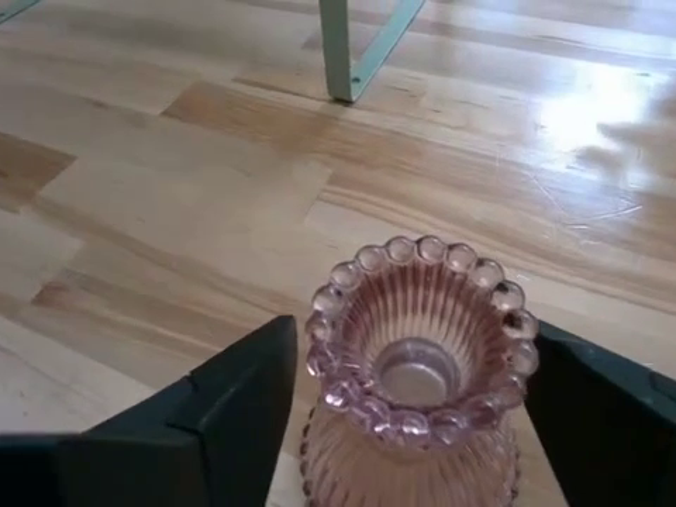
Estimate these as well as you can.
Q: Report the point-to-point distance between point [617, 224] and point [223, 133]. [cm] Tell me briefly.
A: Straight-line distance, point [617, 224] to point [223, 133]: 20.5 centimeters.
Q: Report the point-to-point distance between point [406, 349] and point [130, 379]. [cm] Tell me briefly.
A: Straight-line distance, point [406, 349] to point [130, 379]: 12.9 centimeters.
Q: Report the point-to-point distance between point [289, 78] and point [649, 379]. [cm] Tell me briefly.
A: Straight-line distance, point [289, 78] to point [649, 379]: 26.3 centimeters.
